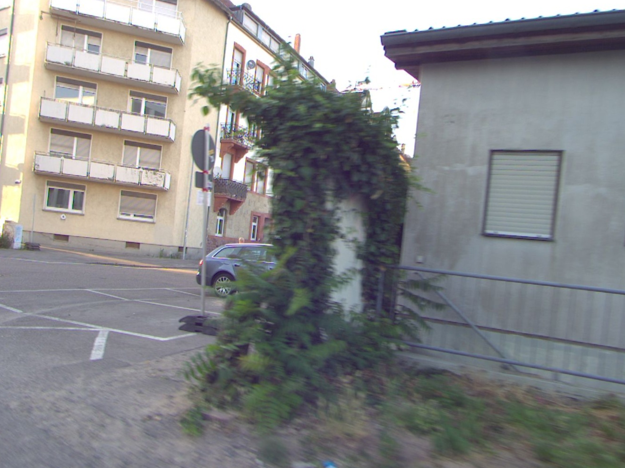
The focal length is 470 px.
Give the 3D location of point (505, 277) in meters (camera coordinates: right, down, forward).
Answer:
(2.34, 0.51, 5.64)

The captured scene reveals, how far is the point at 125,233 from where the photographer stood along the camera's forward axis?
27.1 m

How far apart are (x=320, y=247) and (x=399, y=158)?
137 cm

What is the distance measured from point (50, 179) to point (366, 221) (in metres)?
26.0

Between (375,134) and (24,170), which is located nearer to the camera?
(375,134)

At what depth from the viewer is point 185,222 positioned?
2866 centimetres

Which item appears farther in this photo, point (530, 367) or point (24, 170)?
point (24, 170)

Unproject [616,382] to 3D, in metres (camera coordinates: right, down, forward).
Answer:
(2.72, 1.28, 4.16)

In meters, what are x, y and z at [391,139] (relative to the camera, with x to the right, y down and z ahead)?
(0.74, -0.84, 4.38)

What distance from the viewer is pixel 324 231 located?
390 centimetres

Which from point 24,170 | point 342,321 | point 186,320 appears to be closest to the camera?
point 342,321

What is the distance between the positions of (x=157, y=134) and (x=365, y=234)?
947 inches

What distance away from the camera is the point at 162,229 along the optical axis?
90.6 feet

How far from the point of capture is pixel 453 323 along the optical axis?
5842mm

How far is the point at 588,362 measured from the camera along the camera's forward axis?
520 centimetres

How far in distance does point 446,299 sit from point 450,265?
0.42 meters

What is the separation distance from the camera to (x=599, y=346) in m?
5.19

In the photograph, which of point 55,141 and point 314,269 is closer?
point 314,269

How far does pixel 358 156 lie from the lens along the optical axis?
13.2 feet

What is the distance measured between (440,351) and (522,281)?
1.28m

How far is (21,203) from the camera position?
83.6ft

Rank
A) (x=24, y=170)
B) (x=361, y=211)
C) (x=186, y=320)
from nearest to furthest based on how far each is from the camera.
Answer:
(x=361, y=211) < (x=186, y=320) < (x=24, y=170)

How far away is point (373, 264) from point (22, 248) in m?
24.3
